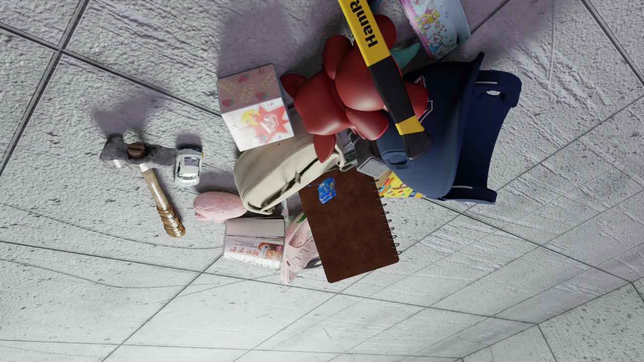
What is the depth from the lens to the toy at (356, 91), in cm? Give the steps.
Edges: (281, 84), (396, 29)
Physical size across the view ≈ 18.8 cm
Apparent size = √((396 - 281)² + (84 - 29)²) = 127 px
Focal length ≈ 460 px
Depth = focal length × physical size / apparent size = 460 × 18.8 / 127 = 68.1 cm
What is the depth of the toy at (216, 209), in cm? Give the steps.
Edges: (194, 209), (246, 209)
Physical size across the view ≈ 10.7 cm
Apparent size = 246 - 194 = 52 px
Depth = focal length × physical size / apparent size = 460 × 10.7 / 52 = 94.7 cm
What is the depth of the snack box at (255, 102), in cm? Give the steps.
Edges: (242, 71), (264, 145)
Physical size across the view ≈ 12.0 cm
Apparent size = √((264 - 242)² + (145 - 71)²) = 77 px
Depth = focal length × physical size / apparent size = 460 × 12.0 / 77 = 71.7 cm
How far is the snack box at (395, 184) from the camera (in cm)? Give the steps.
Edges: (378, 194), (423, 195)
Physical size across the view ≈ 9.8 cm
Apparent size = √((423 - 378)² + (195 - 194)²) = 45 px
Depth = focal length × physical size / apparent size = 460 × 9.8 / 45 = 100.2 cm
